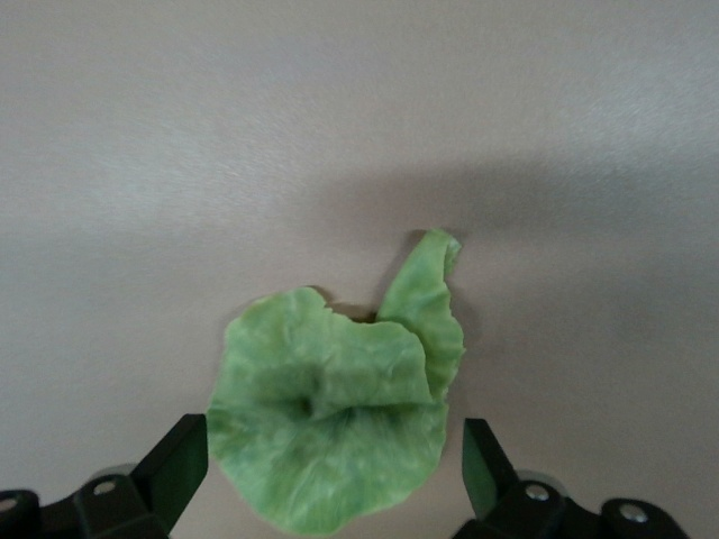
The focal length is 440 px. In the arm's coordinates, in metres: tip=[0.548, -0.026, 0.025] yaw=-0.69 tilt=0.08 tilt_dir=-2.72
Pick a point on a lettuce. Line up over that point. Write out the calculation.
Lettuce: pixel (338, 417)
Going straight down, the gripper lands at: (340, 411)
Gap right in the picture ≈ -0.002 m
Gap up in the picture ≈ -0.005 m
Picture right, in the arm's axes = (cos(yaw), sin(yaw)) = (cos(-0.69), sin(-0.69)) = (0.771, -0.637)
Picture up, in the arm's axes = (-sin(yaw), cos(yaw)) = (0.637, 0.771)
Move = gap right × picture right + gap up × picture up = -0.002 × (0.771, -0.637) + (-0.005) × (0.637, 0.771) = (-0.005, -0.003) m
Target = tip + move = (0.548, -0.026) + (-0.005, -0.003) = (0.543, -0.029) m
Length of the move = √((-0.005)² + (-0.003)²) = 0.006 m
Already lined up (within 0.02 m)? 0.006 < 0.02, so yes
